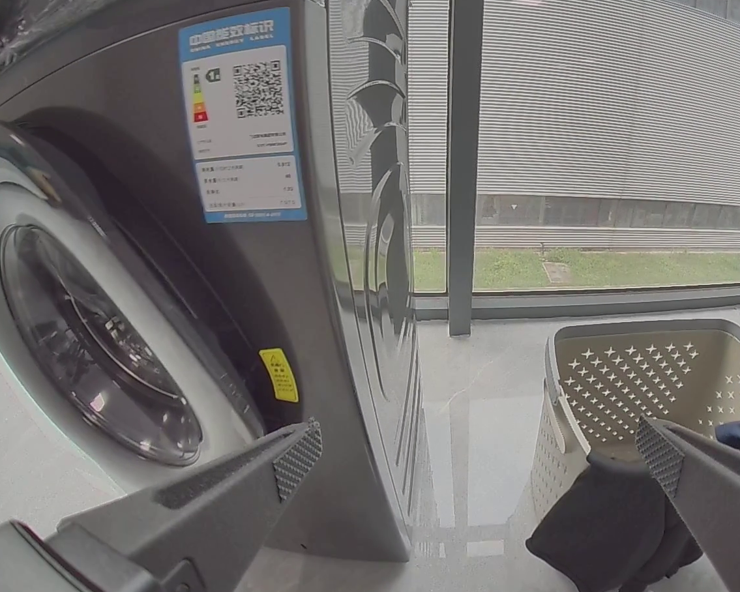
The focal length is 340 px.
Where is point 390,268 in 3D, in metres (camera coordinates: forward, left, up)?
(0.382, -0.022, 0.030)

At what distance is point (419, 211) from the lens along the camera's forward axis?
0.947 meters

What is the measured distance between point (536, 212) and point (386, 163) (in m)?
0.754

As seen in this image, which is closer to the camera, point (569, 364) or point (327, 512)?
point (327, 512)

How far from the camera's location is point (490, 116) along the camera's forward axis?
0.794 metres

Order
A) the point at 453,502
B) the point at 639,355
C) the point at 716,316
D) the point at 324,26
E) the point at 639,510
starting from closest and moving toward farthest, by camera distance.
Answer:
the point at 324,26 < the point at 639,510 < the point at 639,355 < the point at 453,502 < the point at 716,316

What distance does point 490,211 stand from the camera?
3.089ft

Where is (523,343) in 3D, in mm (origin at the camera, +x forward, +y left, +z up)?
(934, -444, -150)

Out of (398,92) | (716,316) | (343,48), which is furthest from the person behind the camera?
(716,316)

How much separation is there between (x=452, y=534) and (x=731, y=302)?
132.9 cm

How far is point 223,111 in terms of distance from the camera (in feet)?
0.539

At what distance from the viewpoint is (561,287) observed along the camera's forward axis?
1.033 metres

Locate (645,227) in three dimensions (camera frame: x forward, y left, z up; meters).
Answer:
(0.855, -0.891, 0.212)

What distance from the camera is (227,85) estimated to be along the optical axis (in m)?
0.157

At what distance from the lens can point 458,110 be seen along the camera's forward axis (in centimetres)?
67.3

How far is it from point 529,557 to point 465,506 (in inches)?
5.88

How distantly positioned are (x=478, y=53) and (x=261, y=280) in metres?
0.696

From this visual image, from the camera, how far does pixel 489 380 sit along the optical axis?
0.837m

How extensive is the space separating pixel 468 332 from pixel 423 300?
0.601ft

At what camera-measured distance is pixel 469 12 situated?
0.552 meters

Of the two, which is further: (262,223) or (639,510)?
(639,510)

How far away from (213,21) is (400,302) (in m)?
0.367
